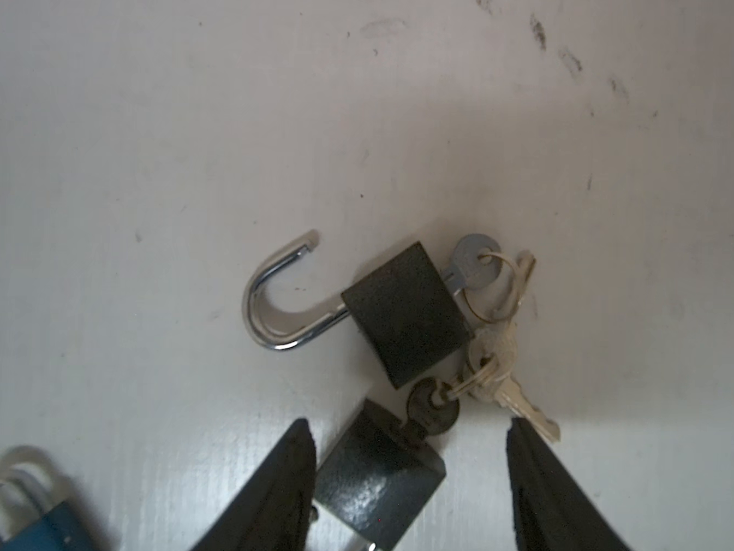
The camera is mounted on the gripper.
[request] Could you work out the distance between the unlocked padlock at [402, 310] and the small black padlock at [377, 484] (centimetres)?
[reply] 4.9
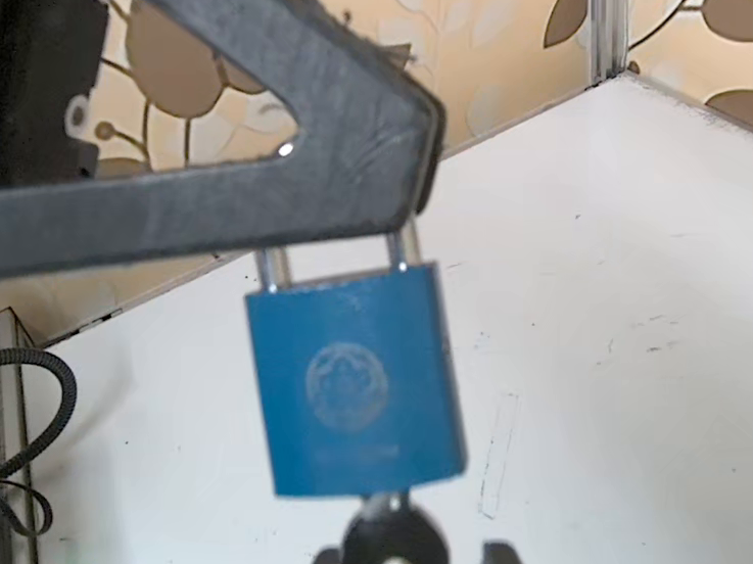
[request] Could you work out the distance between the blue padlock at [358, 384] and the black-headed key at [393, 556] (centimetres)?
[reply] 2.0
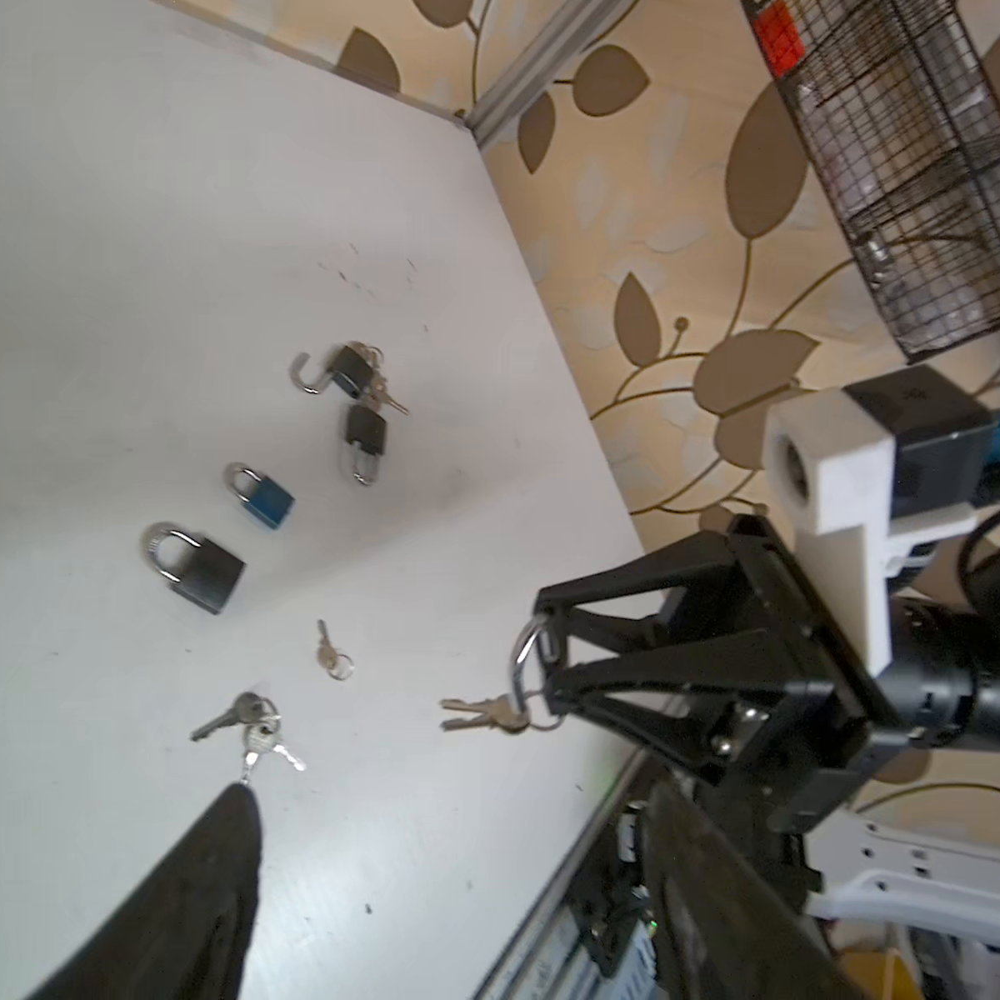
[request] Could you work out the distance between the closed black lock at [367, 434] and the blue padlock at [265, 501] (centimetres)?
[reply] 10.3
